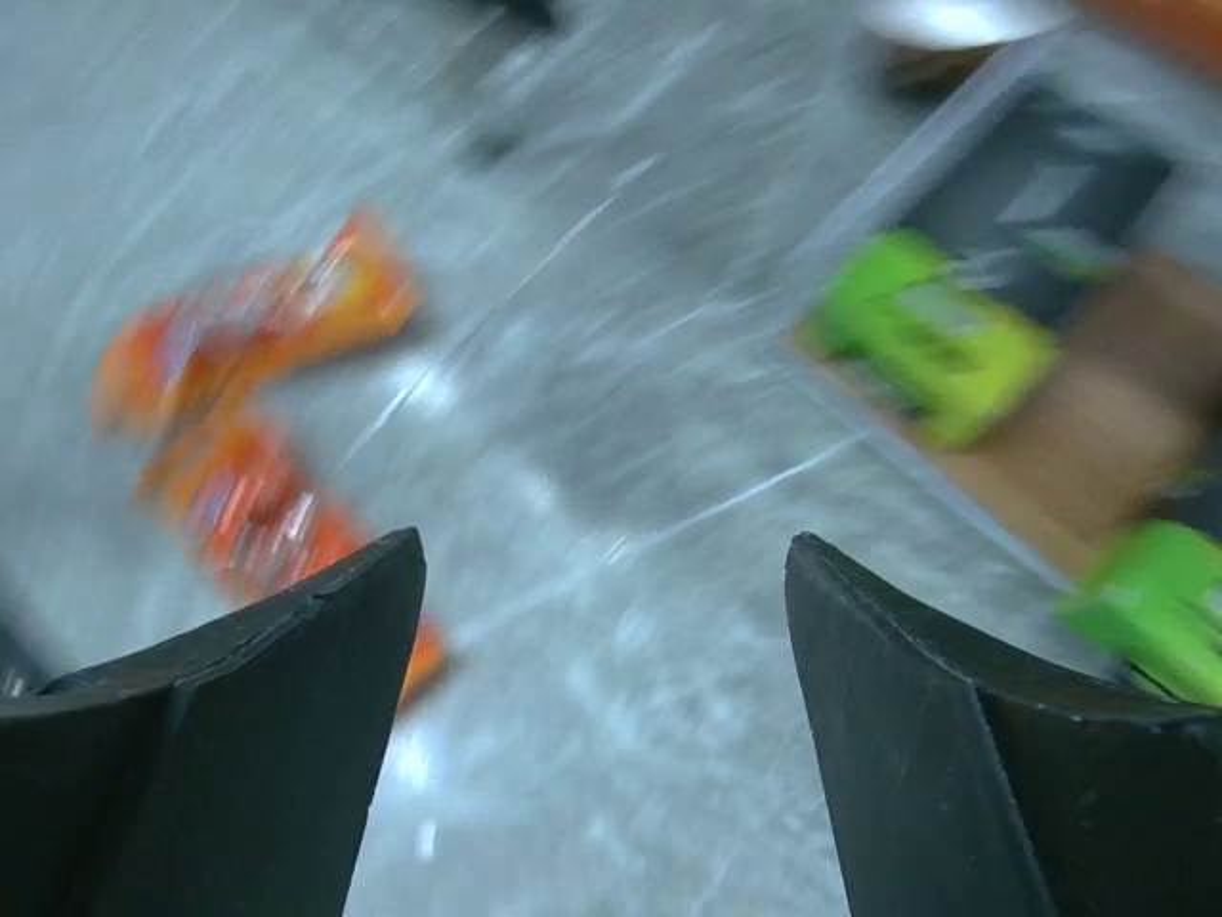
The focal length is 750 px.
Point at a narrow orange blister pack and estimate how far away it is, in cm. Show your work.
Location: (205, 344)
Edges: (222, 279), (268, 379)
Span in pixels = √((268 - 222)² + (379 - 279)²) = 110 px
True span ≈ 5.9 cm
Depth = focal length × true span / span in pixels = 750 × 5.9 / 110 = 40.2 cm
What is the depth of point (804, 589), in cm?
13.3
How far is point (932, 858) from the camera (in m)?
0.078
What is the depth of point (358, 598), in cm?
11.6
